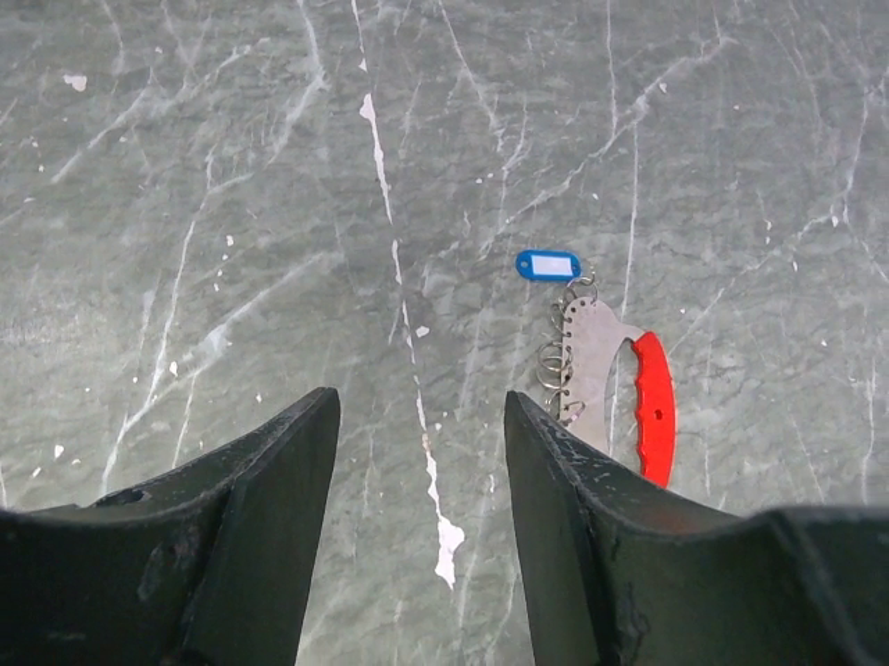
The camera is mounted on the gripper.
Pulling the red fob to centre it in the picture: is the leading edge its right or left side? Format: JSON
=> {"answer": "left"}
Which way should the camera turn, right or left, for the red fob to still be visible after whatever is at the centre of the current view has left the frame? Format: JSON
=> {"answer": "right"}
